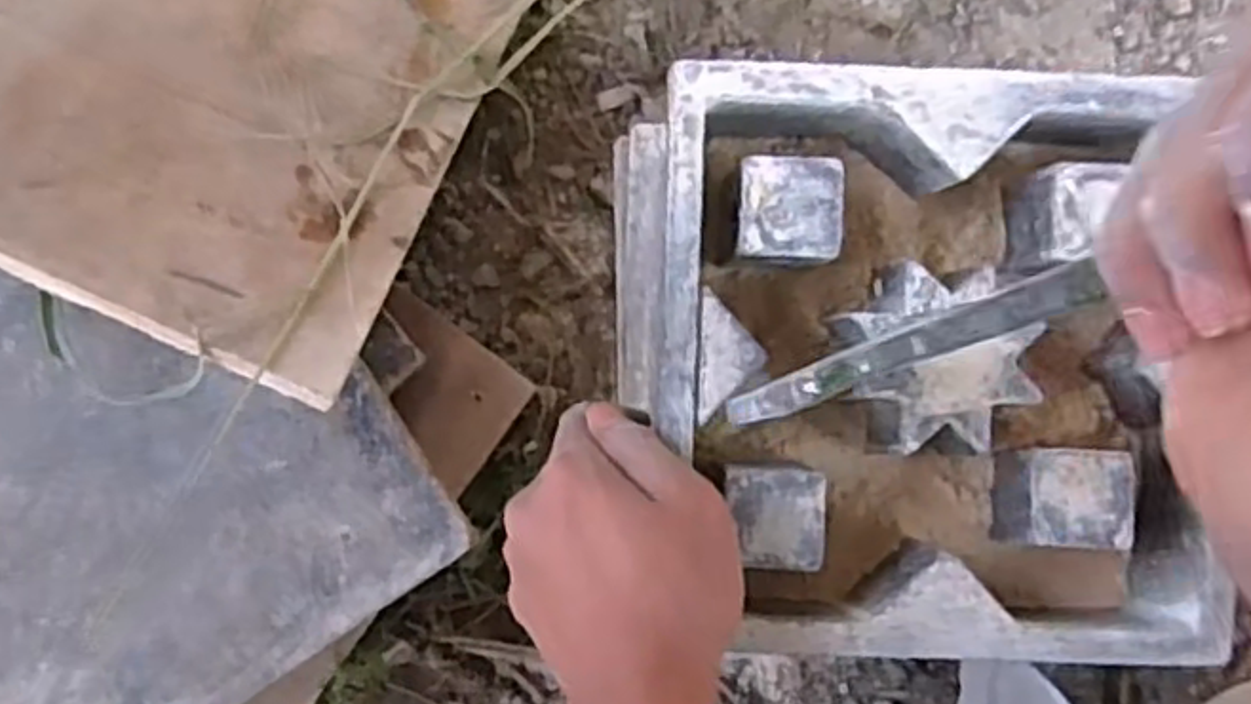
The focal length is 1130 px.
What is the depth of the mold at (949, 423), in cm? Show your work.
Endpoints: (617, 392), (1152, 392)
Physical size ≈ 21.7 cm
Size in pixels = 1152 − 617 = 535 px
Distance = focal length × physical size ÷ size in pixels = 1130 × 21.7 ÷ 535 = 45.8 cm
